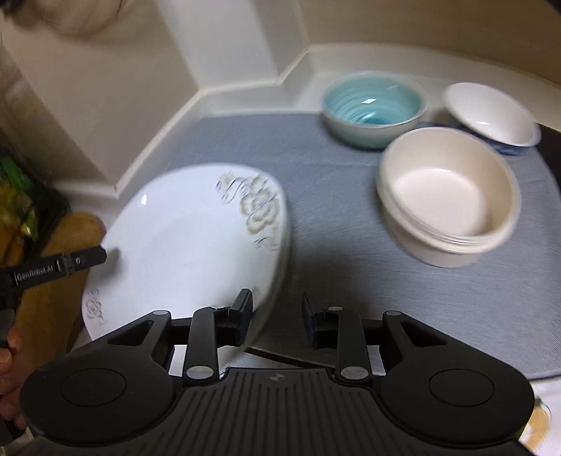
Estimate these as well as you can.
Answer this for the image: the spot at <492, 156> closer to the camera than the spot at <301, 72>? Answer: yes
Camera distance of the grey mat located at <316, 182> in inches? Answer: 10.7 inches
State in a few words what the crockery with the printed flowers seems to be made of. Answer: Glazed white ceramic
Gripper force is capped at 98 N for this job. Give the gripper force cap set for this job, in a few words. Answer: 98 N
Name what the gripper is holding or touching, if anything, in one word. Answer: Plate
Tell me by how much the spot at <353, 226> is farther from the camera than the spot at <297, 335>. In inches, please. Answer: 1.4 inches
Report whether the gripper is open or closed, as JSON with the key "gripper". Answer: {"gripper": "open"}
